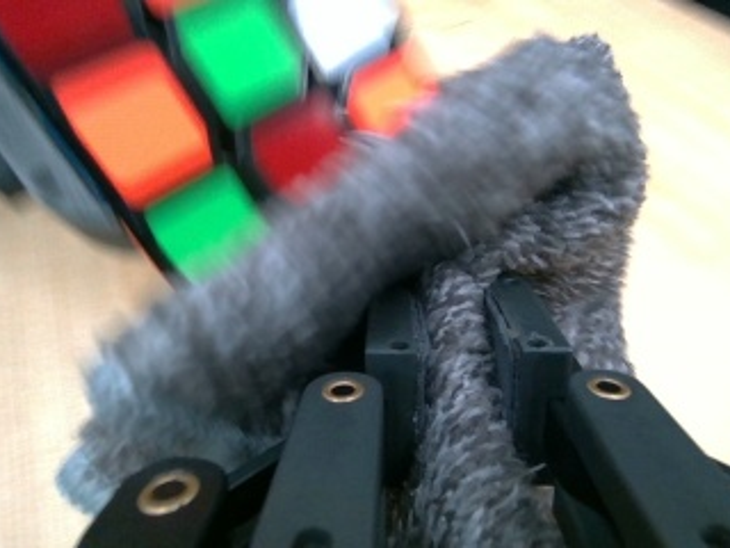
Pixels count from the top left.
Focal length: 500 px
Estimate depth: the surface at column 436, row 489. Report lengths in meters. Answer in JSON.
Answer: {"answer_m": 0.073}
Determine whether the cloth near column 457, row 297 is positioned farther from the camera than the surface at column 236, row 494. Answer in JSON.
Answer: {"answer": true}
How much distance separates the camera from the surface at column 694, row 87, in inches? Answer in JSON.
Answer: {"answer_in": 13.4}
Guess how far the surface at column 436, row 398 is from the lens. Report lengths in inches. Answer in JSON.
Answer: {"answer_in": 3.2}
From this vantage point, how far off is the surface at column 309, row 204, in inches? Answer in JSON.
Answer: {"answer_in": 3.2}
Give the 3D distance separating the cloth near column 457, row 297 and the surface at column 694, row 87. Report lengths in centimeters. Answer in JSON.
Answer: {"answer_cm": 36.4}
